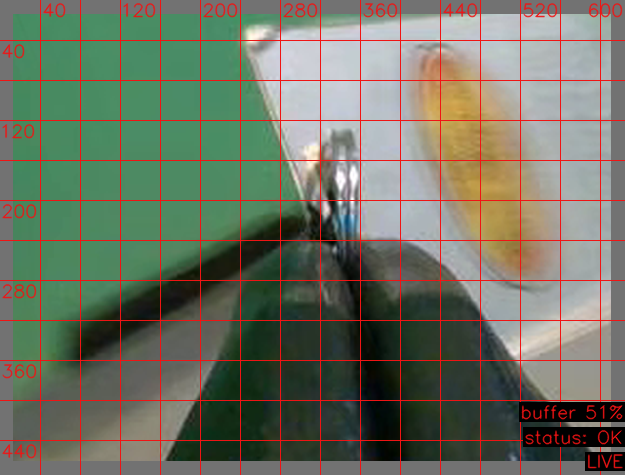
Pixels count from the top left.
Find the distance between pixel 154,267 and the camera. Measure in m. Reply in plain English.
Approximately 0.292 m.
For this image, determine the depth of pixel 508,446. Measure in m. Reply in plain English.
0.062 m or so.
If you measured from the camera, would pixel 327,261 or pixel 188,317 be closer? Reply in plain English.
Pixel 327,261 is nearer the lens.
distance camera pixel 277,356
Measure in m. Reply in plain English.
0.069 m from the camera.
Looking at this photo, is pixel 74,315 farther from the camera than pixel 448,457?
yep
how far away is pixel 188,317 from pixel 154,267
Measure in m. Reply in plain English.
0.031 m
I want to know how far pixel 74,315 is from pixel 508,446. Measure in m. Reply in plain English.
~0.235 m
